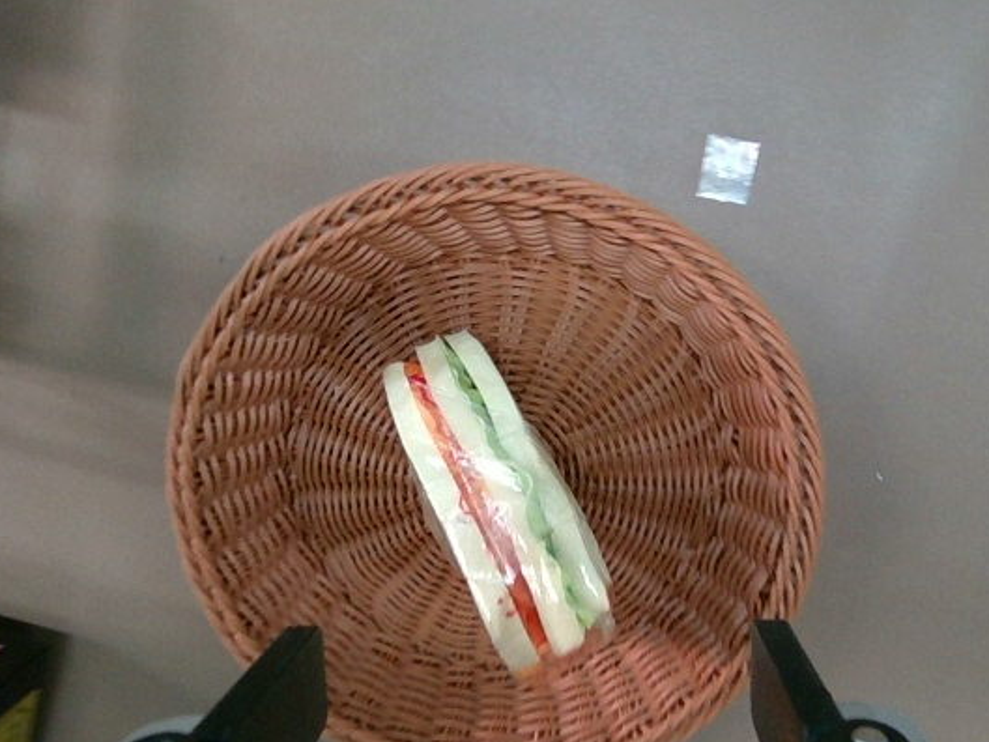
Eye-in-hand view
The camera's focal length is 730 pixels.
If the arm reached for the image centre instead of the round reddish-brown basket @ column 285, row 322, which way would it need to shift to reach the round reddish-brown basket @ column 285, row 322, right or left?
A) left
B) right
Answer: A
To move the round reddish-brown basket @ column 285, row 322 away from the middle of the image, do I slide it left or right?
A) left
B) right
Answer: A
